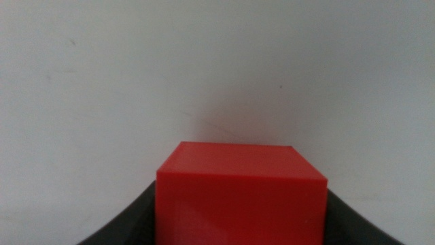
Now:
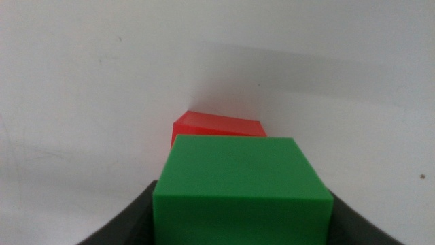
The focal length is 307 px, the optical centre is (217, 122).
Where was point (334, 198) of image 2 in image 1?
on the gripper
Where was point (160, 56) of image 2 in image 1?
[136, 62]
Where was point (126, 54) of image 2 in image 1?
[86, 64]
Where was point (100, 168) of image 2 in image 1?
[68, 229]
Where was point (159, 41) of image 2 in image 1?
[132, 40]
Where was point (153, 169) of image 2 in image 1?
hidden
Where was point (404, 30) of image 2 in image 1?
out of view
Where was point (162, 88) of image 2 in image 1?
[143, 108]
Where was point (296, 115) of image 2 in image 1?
[341, 126]
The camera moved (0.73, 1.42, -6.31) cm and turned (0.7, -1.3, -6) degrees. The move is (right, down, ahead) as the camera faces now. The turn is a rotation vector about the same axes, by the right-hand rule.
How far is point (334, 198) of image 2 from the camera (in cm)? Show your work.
In image 1: it moves with the camera, so can't triangulate
Depth ≈ 10.4 cm
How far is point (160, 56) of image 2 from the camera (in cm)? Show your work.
In image 1: (136, 62)
Lens distortion: small
Corrected for the turn = (136, 62) rotated by (-0.7, 1.3, 6) degrees = (150, 58)
Disparity in x = 150 - 160 = -10 px
Pixels from centre = 150 - 217 = -67 px
Depth = (focal length · move right - pixels from centre · move ahead) / disparity = (307 · 0.73 - (-67) · (-6.31)) / (-10) = (224.11 - 422.77) / (-10) = -198.66 / (-10) = 19.9 cm
